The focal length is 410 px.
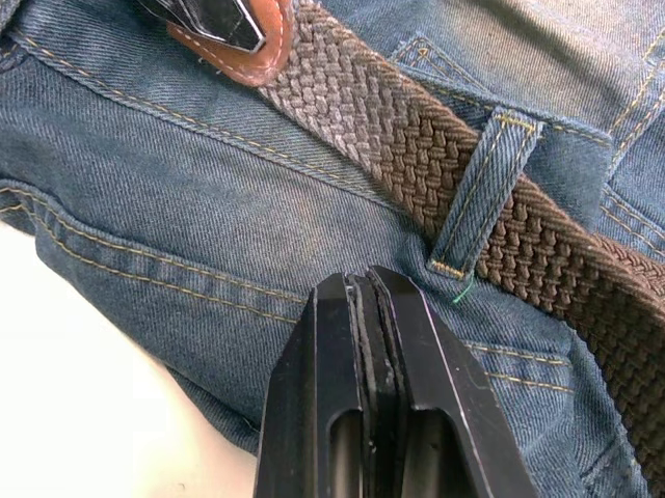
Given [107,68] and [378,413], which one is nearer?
[378,413]

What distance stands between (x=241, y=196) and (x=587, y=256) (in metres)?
0.085

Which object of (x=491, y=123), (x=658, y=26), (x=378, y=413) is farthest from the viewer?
(x=658, y=26)

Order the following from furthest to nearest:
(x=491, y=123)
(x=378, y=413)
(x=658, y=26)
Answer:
(x=658, y=26) → (x=491, y=123) → (x=378, y=413)

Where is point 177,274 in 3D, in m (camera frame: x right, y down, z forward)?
(-0.037, 0.007, 0.097)

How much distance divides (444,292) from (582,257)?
0.032m

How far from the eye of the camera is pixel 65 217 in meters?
0.098

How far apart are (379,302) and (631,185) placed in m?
0.092

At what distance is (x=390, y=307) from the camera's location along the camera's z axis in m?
0.074

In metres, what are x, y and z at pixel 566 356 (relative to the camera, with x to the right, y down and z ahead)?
(0.058, 0.027, 0.099)

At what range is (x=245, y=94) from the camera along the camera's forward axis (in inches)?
4.31

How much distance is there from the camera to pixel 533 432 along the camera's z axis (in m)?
0.093

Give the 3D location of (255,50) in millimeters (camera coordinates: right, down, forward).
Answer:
(-19, -48, 100)

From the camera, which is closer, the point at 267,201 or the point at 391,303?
the point at 391,303

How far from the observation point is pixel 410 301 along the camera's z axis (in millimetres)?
75

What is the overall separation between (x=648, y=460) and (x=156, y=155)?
0.145m

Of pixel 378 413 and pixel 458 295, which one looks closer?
pixel 378 413

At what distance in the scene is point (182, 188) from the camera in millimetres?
104

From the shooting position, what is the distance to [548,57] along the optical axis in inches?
4.83

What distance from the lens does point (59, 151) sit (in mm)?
98

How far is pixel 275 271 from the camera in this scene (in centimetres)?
10.1

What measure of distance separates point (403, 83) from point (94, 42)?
8.1cm
